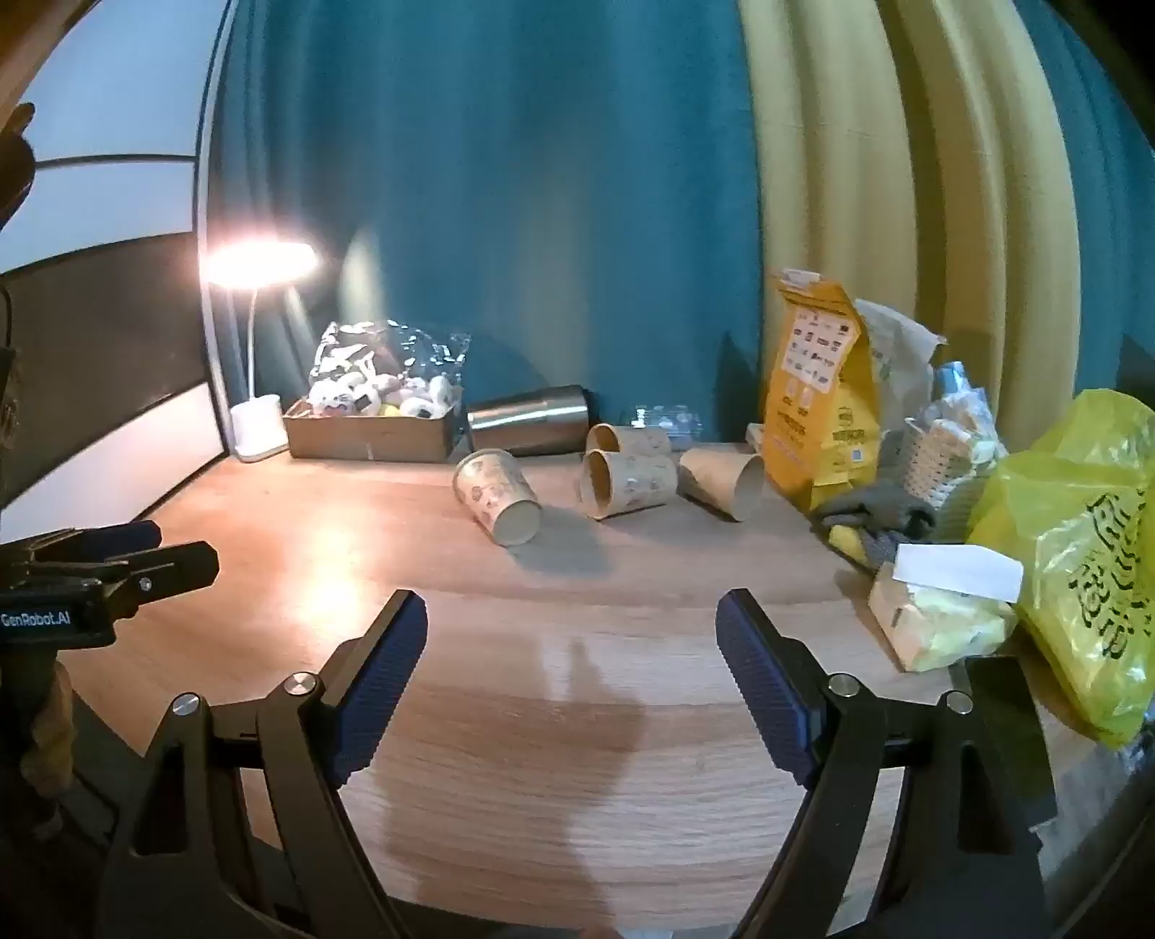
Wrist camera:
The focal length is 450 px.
- In the picture, would the cup be moved right or left to get to the desk lamp?
- left
- Assuming the desk lamp stays put, should the cup be carried down or up in the picture to reach it?
- up
- For grasp planning: is the width of the cup more than 11 centimetres?
- no
